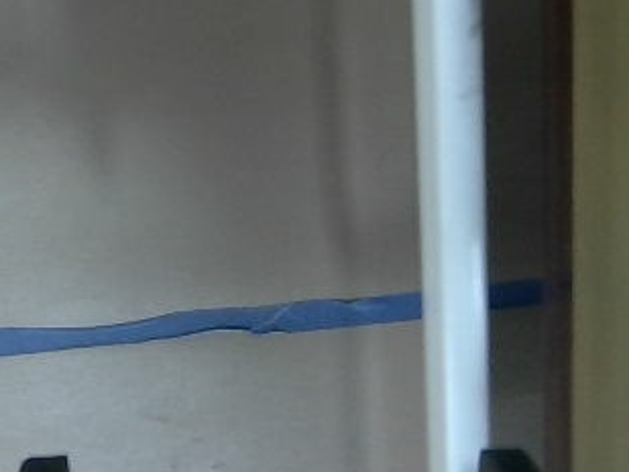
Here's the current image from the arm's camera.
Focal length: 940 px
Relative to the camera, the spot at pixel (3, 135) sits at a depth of 281 mm.
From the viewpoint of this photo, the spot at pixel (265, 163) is 303 mm away.
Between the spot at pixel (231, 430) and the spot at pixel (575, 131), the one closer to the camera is the spot at pixel (575, 131).
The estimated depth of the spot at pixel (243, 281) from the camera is 313 mm.
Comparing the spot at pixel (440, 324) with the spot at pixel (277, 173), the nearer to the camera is the spot at pixel (440, 324).
